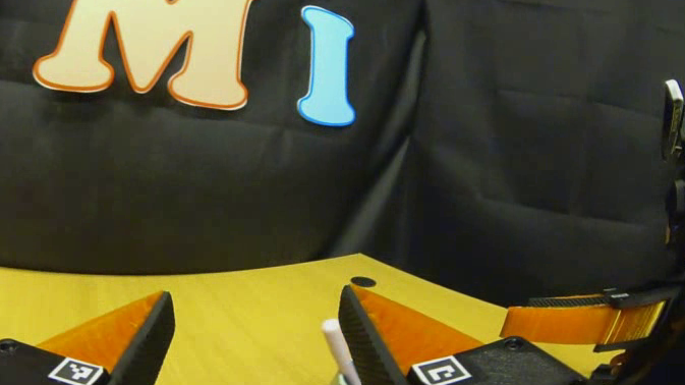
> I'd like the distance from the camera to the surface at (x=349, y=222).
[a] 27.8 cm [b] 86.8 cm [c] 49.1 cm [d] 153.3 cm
[b] 86.8 cm
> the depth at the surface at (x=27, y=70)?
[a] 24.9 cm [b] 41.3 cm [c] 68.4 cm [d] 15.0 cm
[a] 24.9 cm
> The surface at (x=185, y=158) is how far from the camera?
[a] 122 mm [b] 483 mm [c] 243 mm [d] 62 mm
[b] 483 mm
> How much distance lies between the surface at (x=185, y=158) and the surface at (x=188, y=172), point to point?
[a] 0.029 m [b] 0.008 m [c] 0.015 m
[a] 0.029 m
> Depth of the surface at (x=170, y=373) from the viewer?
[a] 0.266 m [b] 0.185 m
[a] 0.266 m
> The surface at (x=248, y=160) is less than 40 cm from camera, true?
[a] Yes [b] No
[b] No
